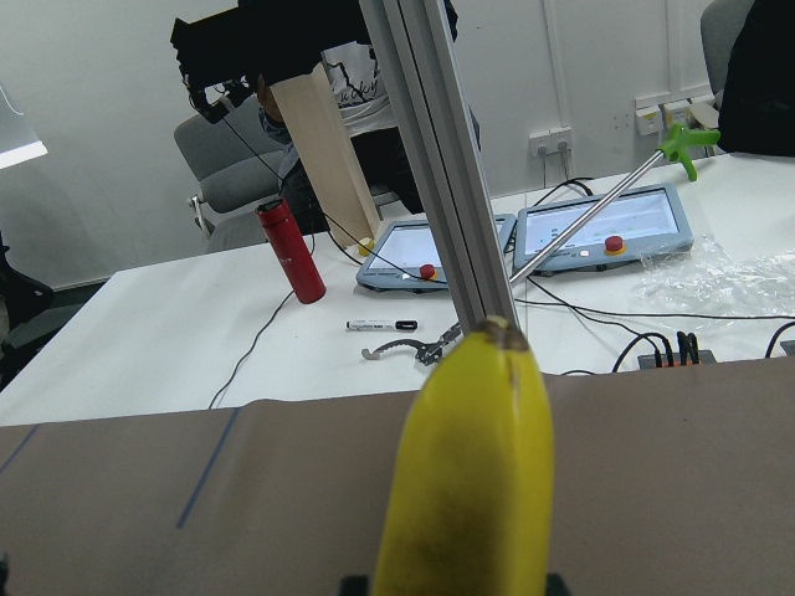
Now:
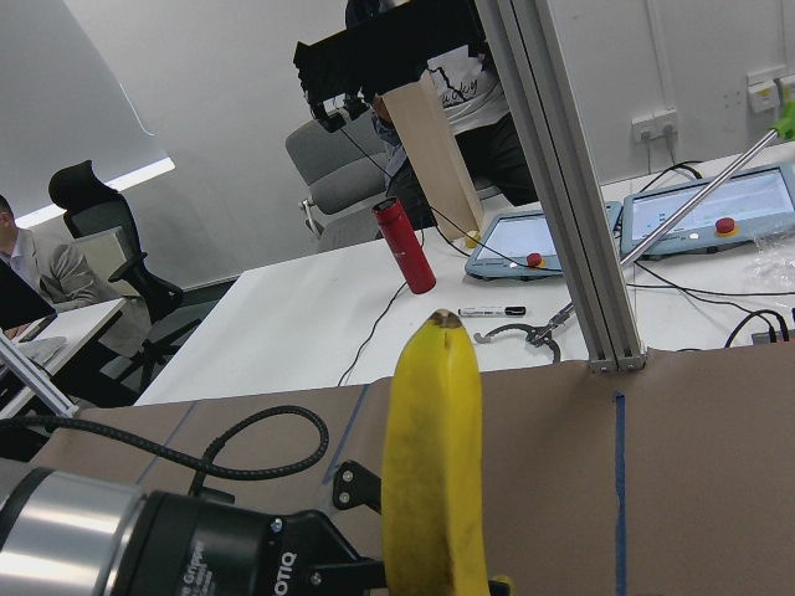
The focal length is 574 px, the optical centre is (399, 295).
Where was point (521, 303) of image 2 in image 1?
[412, 317]
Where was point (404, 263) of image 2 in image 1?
[290, 270]
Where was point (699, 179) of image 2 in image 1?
[591, 196]
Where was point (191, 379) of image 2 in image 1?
[42, 395]
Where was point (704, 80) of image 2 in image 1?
[597, 100]
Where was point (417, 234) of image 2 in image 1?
[307, 239]
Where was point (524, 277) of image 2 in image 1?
[417, 289]
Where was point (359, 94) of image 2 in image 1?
[242, 80]
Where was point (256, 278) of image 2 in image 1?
[128, 281]
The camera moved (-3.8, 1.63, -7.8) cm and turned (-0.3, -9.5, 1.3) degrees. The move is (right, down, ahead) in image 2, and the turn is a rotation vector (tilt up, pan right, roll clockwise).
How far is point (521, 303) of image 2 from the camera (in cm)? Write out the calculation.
Same point in image 1: (412, 317)
Lens distortion: small
Without the rotation = (412, 317) rotated by (0.3, 9.5, -1.3) degrees = (509, 313)
Shift in x = 509 - 521 = -12 px
Pixels from centre = 509 - 399 = 110 px
Depth = (focal length * move right - pixels from centre * move ahead) / shift = (574 * (-3.8) - 110 * (-7.8)) / (-12) = (-2181.2 - (-858)) / (-12) = -1323.2 / (-12) = 110.3 cm
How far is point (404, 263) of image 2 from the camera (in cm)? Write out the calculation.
Same point in image 1: (290, 270)
Lens distortion: small
Without the rotation = (290, 270) rotated by (0.3, 9.5, -1.3) degrees = (386, 269)
Shift in x = 386 - 404 = -18 px
Pixels from centre = 386 - 399 = -13 px
Depth = (focal length * move right - pixels from centre * move ahead) / shift = (574 * (-3.8) - (-13) * (-7.8)) / (-18) = (-2181.2 - 101.4) / (-18) = -2282.6 / (-18) = 126.8 cm
